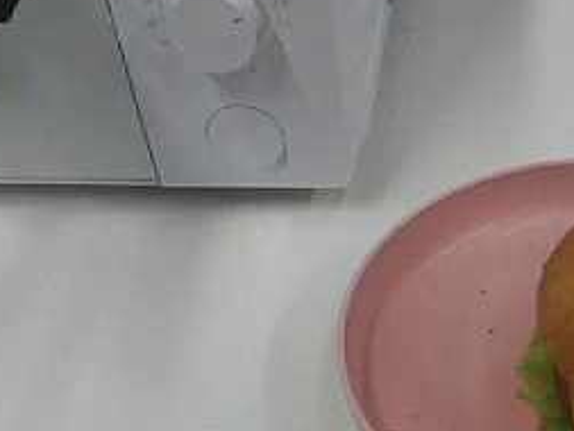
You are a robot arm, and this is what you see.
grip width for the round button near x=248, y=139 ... 3cm.
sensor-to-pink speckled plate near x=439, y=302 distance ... 48cm.
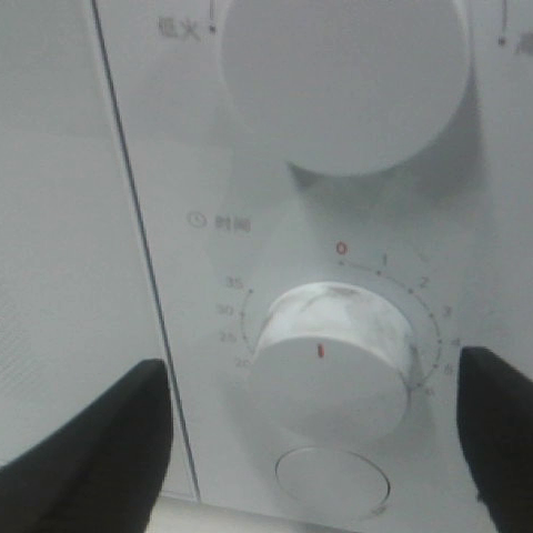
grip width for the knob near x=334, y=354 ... 3cm.
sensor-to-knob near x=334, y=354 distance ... 11cm.
